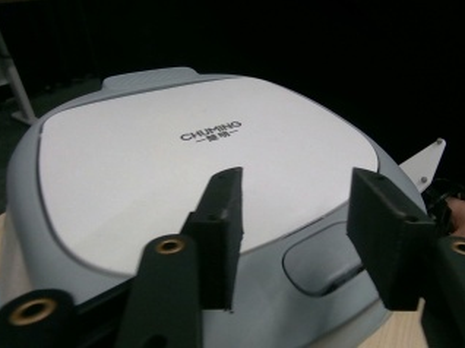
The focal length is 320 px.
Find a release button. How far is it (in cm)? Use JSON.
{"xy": [323, 250], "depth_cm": 12.2}
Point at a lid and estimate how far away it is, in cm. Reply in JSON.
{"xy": [192, 165], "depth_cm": 15.8}
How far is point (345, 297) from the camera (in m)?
0.11
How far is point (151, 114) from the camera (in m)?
0.19
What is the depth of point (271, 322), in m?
0.10
